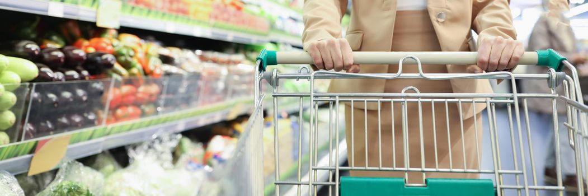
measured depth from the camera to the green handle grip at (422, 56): 1.21 meters
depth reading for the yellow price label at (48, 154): 1.47 meters
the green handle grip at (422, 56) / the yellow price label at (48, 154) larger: the green handle grip
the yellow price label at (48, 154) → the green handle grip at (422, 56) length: 0.84 meters
